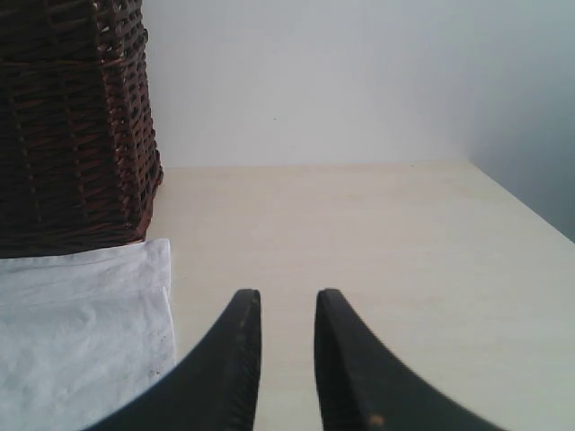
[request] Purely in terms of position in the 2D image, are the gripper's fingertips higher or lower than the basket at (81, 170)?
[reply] lower
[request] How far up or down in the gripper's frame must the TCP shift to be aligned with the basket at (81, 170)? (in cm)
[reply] down: 6 cm
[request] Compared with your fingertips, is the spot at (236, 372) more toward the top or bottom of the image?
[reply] bottom
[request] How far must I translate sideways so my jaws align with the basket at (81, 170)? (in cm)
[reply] left: 20 cm
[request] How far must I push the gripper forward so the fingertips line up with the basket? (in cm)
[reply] 34 cm
